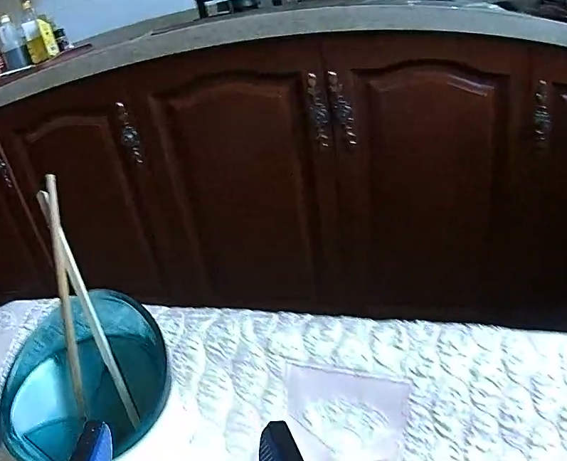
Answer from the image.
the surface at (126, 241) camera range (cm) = 104
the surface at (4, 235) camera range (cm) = 109
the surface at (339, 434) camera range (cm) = 30
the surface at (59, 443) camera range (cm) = 23
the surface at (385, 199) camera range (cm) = 88
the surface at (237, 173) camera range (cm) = 91
